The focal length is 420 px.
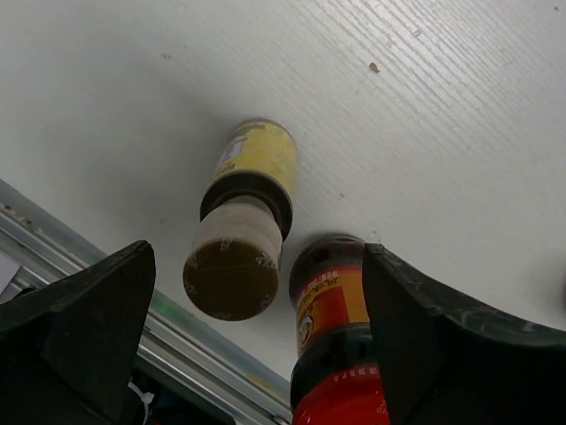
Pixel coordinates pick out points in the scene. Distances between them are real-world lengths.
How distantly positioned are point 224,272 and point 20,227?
24.7cm

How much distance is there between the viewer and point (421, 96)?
24.4cm

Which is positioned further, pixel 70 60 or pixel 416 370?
pixel 70 60

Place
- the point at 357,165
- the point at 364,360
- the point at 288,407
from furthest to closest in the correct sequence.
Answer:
the point at 288,407 → the point at 357,165 → the point at 364,360

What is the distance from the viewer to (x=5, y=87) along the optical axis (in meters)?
0.243

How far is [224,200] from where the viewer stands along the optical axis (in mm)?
151

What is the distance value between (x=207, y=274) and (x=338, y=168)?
0.159 metres

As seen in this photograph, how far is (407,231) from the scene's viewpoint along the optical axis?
276 millimetres

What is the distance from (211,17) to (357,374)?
19.5cm

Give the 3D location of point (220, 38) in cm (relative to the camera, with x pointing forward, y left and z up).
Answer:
(23.2, 3.5, 9.8)

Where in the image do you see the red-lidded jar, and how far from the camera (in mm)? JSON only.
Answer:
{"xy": [330, 311], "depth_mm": 205}

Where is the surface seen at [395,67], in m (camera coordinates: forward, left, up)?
(0.238, -0.064, 0.083)

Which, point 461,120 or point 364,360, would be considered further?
point 461,120

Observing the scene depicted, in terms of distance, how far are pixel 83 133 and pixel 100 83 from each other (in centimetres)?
3.4

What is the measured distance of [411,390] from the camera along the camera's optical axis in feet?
0.319

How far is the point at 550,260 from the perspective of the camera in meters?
0.284

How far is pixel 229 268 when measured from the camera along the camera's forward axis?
11.7 centimetres

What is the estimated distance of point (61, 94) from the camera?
0.245 metres
